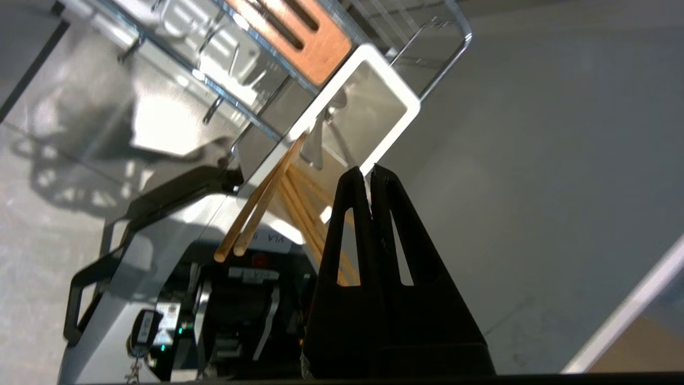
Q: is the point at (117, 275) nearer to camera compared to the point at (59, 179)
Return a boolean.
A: true
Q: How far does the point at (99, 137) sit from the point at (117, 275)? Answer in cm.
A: I get 31.7 cm.
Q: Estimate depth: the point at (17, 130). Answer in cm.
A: Its depth is about 68.2 cm.
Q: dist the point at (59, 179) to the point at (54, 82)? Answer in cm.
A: Around 20.2 cm, point to point.
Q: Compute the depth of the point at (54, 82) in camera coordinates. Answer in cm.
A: I'd estimate 67.5 cm.
